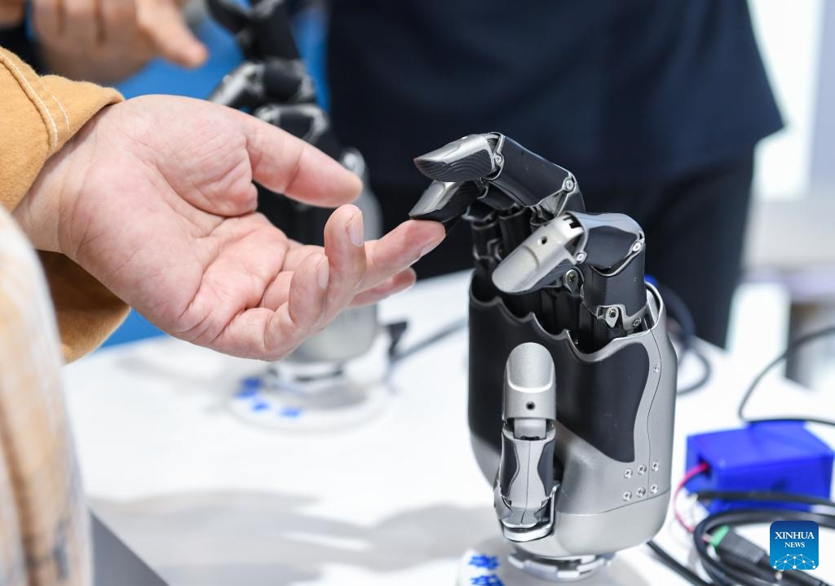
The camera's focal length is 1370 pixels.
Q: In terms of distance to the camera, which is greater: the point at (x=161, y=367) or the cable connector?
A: The point at (x=161, y=367)
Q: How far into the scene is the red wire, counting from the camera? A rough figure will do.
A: Approx. 712 mm
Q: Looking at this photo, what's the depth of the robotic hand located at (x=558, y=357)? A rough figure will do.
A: Approx. 605 mm
